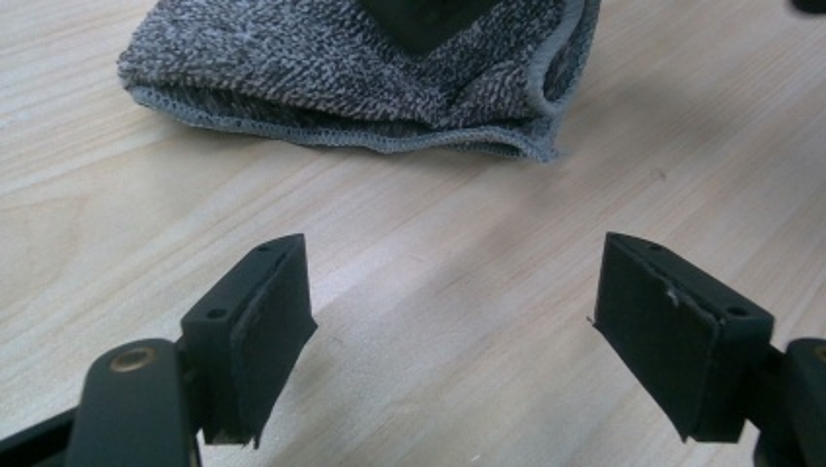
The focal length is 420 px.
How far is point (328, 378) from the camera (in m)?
0.122
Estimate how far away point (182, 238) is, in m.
0.132
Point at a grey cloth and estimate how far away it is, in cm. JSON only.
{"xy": [287, 71], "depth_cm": 13.4}
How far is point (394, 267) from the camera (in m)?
0.138
